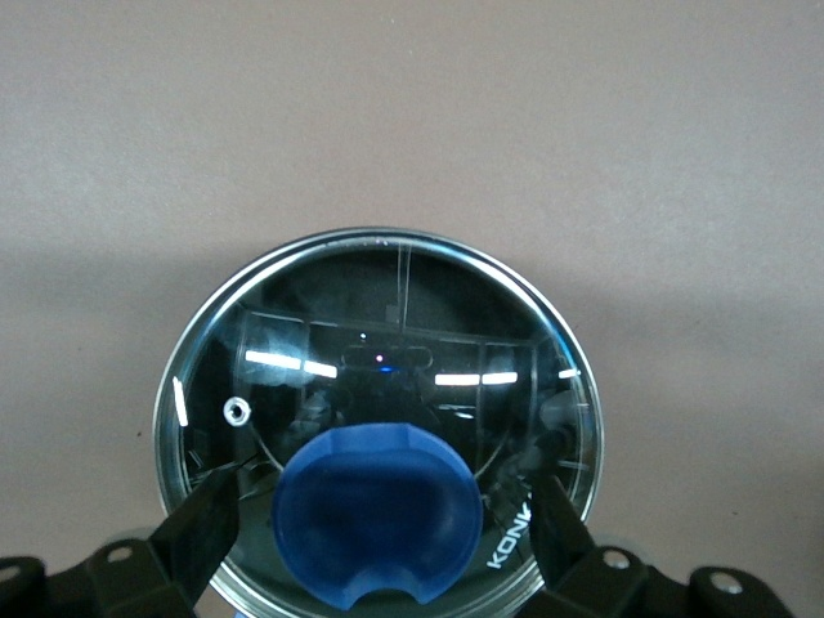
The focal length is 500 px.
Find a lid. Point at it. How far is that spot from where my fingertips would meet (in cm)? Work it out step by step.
Where the fingertips would meet: at (384, 503), depth: about 16.4 cm
Lid: at (393, 346), depth: about 19.1 cm
Ahead = object depth - fingertip depth = 19.1 - 16.4 = 2.7 cm
Right of the fingertips: about 0.2 cm
Down from the fingertips: about -5.0 cm
Distance = sqrt(ahead^2 + right^2 + down^2) = sqrt(2.7^2 + 0.2^2 + (-5.0)^2) = 5.7 cm
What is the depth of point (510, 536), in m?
0.193
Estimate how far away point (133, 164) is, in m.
0.256
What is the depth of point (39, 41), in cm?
24.8
